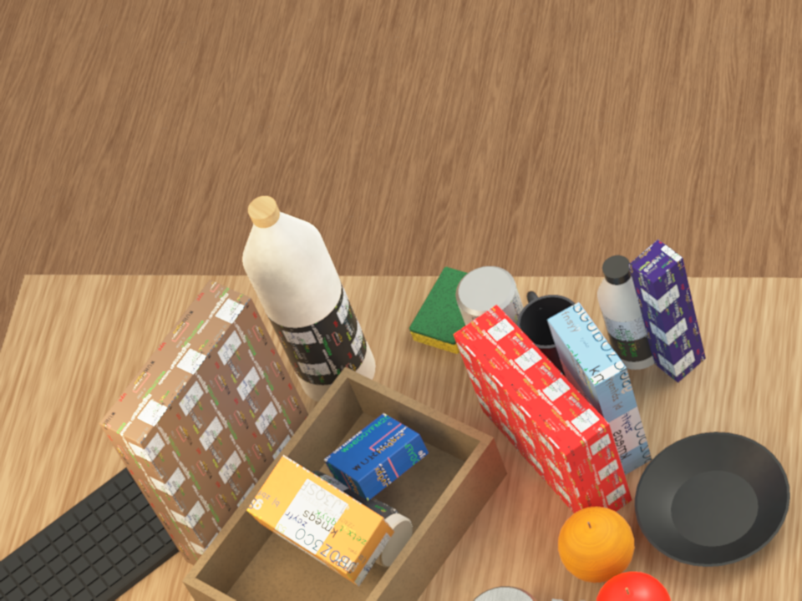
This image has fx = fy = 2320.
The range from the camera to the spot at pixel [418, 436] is 2.5 m.
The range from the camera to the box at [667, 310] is 2.4 m.
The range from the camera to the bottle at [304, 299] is 2.5 m.
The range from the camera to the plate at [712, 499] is 2.4 m.
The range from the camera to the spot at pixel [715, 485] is 2.4 m.
